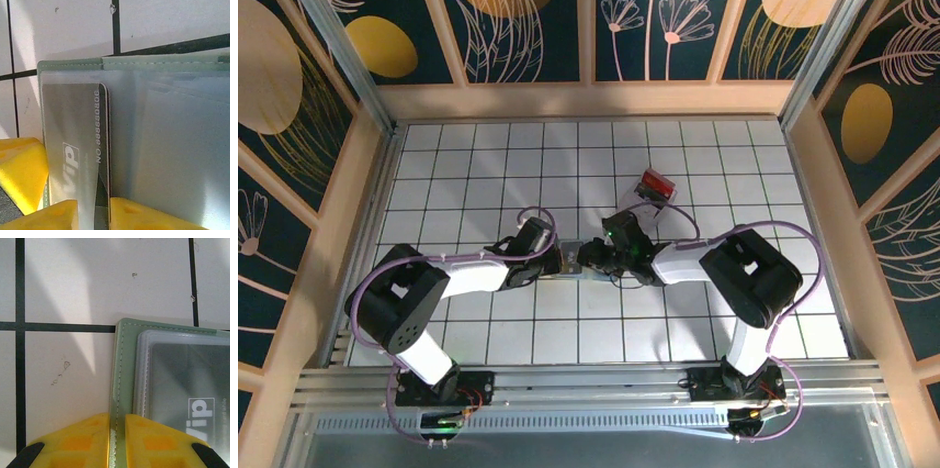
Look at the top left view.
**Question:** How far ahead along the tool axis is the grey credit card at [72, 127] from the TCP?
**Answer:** Around 3 centimeters

